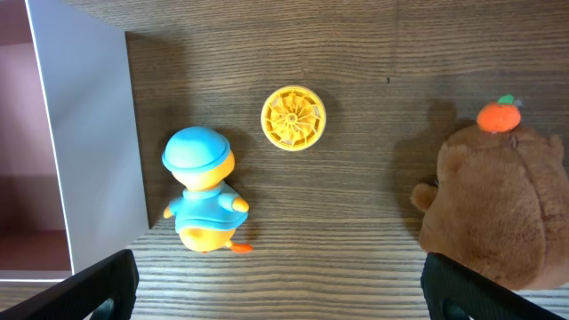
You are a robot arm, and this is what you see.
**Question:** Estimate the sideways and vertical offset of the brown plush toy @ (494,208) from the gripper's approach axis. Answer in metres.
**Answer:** It's 0.13 m right and 0.03 m down in the gripper's frame.

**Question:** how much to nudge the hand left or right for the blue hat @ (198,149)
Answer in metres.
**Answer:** That's 0.06 m left.

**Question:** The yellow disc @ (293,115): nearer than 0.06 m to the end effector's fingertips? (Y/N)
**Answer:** N

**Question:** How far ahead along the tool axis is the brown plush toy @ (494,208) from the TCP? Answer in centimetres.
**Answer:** 8 cm forward.

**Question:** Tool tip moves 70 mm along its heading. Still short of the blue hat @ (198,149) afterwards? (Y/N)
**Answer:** Y

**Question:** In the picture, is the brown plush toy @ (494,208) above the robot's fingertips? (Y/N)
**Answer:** Y.

